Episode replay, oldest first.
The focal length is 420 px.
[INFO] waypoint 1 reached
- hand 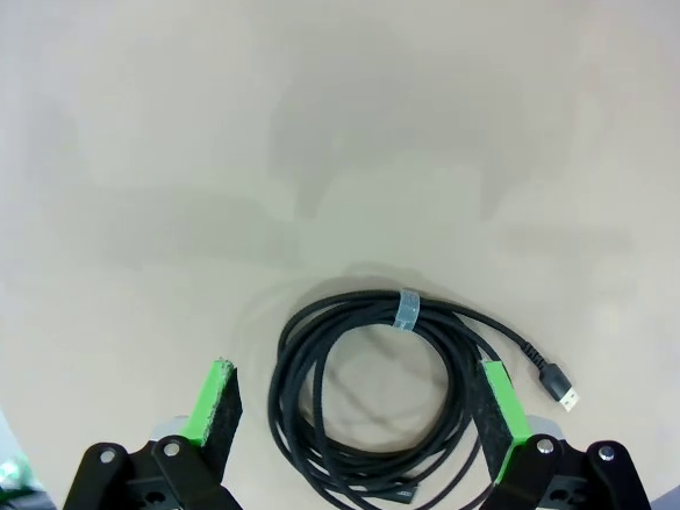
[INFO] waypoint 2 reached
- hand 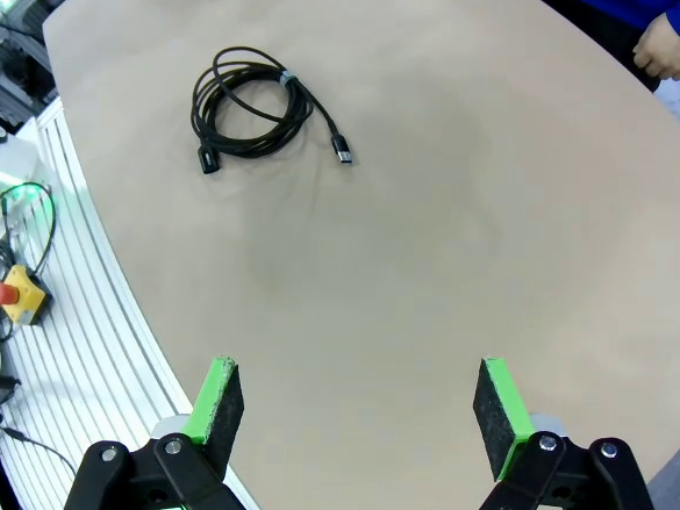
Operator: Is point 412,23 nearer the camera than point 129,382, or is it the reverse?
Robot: Point 412,23 is the nearer one.
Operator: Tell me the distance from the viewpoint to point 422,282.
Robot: Looks like 36.4 cm.
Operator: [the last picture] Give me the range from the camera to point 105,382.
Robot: 55.5 cm.
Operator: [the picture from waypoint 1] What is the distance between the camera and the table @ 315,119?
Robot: Roughly 21.1 cm.
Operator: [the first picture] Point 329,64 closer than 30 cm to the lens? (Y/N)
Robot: Y
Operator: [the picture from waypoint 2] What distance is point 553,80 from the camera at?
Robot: Point 553,80 sits about 39.2 cm away.
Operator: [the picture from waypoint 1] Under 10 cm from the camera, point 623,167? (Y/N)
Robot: N
